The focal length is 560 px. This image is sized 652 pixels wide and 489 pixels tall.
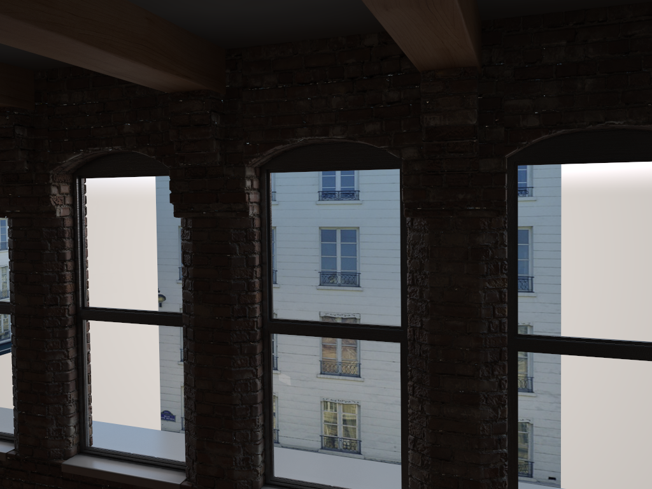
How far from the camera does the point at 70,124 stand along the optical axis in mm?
3739

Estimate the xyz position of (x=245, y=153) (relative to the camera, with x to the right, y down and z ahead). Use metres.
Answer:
(-0.47, -0.38, 3.32)

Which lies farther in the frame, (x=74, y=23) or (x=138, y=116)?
(x=138, y=116)

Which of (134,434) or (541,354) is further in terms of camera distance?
(134,434)

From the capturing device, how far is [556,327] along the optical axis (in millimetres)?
3017

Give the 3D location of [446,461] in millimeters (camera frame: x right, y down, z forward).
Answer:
(647, 1309, 3040)

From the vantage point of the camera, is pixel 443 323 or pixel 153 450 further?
pixel 153 450

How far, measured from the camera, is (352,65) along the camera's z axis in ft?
10.1

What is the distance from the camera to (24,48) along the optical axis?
2300mm

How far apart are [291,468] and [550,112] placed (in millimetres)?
2583

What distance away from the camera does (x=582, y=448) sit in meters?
2.97

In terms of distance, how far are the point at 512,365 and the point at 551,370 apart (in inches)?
7.8

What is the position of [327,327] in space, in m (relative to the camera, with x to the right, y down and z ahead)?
(0.01, 0.66, 3.41)

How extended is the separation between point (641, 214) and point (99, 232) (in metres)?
3.39

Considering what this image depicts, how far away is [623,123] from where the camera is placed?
268 centimetres

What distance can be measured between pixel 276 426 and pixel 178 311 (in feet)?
3.27

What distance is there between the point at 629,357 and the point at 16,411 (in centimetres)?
402

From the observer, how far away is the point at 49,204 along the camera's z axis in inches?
151

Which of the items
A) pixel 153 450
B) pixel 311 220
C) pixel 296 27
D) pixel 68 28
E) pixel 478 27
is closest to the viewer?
pixel 68 28

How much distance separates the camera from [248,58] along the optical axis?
3310 millimetres

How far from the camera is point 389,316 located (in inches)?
130

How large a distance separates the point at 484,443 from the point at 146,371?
2.25 m

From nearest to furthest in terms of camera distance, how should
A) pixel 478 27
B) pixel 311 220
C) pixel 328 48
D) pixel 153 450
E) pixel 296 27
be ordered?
pixel 478 27 < pixel 296 27 < pixel 328 48 < pixel 311 220 < pixel 153 450
